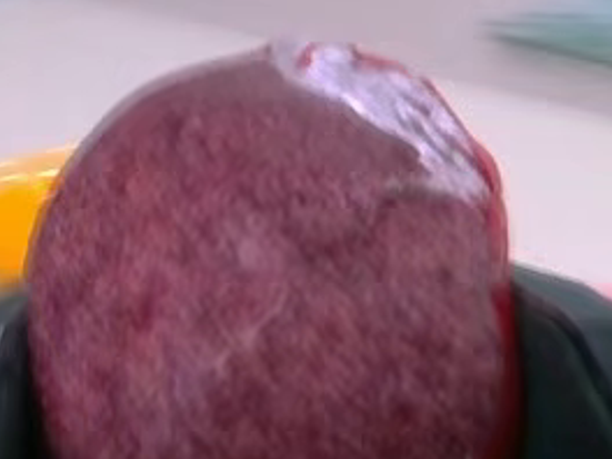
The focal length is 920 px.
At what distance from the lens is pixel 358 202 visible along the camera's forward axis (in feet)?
0.25

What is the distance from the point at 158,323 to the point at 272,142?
0.02 meters

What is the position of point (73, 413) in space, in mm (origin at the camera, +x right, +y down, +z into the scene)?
(-19, 15, 73)

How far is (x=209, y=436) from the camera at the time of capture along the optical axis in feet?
0.23

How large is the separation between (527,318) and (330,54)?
0.03 meters

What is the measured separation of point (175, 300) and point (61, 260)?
0.01 metres

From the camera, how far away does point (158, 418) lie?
7.0 centimetres

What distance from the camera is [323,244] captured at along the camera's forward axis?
0.07 m

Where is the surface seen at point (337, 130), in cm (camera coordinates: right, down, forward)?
(0.3, -0.9, 8.1)

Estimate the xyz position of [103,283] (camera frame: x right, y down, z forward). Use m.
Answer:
(-0.017, 0.005, 0.075)

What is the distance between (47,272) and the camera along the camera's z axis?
7.9 cm

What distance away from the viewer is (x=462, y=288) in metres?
0.08

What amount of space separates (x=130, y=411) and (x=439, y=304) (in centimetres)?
2.6

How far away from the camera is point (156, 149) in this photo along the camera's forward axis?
0.08m

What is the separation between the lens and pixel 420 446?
7.4 centimetres

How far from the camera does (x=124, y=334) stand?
7.3cm

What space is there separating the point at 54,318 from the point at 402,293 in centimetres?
2.9
